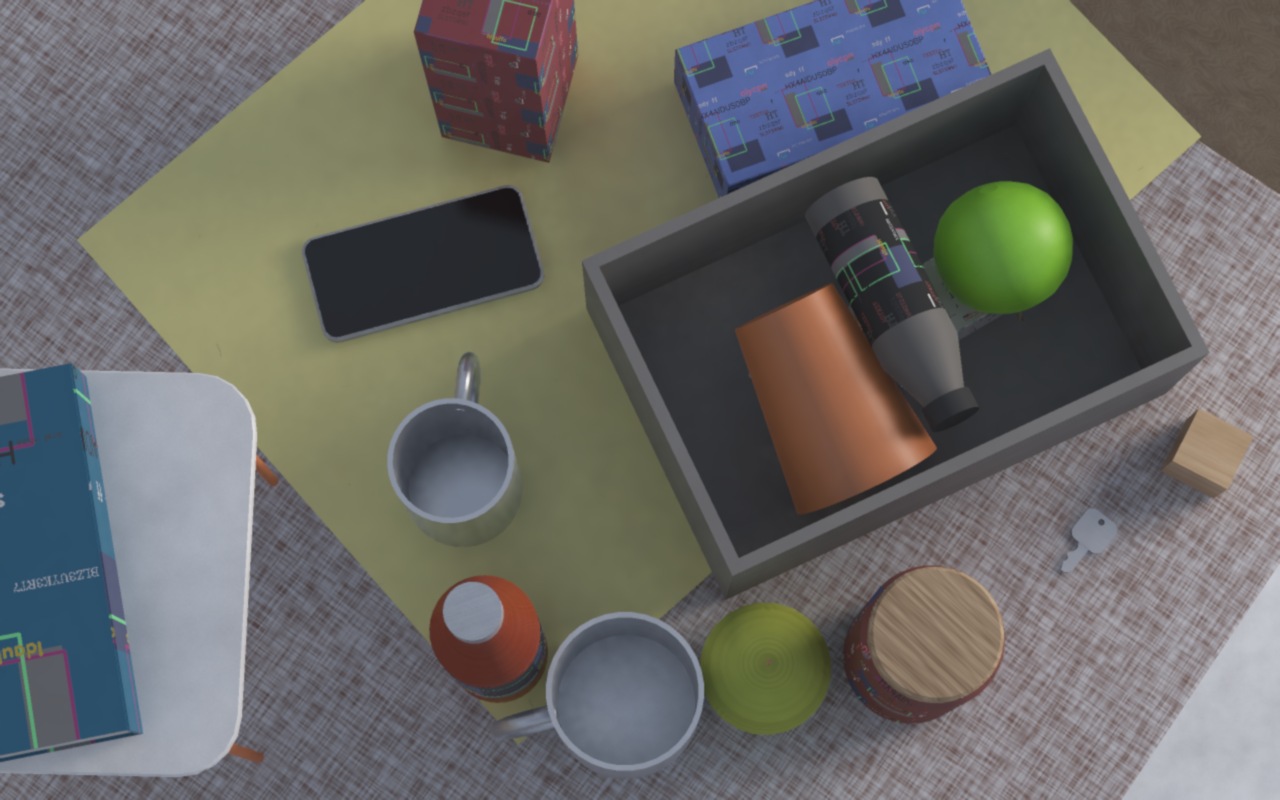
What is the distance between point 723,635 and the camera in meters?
1.426

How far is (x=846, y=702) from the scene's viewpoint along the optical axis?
1477 millimetres

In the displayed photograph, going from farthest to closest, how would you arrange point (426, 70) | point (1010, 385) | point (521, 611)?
point (1010, 385)
point (426, 70)
point (521, 611)

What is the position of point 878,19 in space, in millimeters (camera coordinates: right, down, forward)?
(145, -231, 1494)

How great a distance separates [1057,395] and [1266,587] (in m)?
0.762

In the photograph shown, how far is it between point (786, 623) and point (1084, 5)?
2.794 feet

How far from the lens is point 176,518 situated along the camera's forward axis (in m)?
1.272

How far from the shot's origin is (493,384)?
4.967ft

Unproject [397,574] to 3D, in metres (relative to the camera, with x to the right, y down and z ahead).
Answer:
(-0.147, 0.106, 1.491)

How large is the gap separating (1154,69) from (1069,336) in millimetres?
655

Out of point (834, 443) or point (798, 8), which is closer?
point (834, 443)

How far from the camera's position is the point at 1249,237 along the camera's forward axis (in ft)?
5.028

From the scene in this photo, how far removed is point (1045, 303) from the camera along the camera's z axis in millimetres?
1520

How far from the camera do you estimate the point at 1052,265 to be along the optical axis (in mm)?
1416

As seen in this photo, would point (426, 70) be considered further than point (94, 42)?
No

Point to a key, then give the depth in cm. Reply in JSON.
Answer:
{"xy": [1089, 537], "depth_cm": 149.3}

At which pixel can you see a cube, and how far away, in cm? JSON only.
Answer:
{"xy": [1206, 453], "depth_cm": 146.9}

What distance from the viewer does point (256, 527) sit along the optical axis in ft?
4.914

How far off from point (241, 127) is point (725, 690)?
0.470 metres
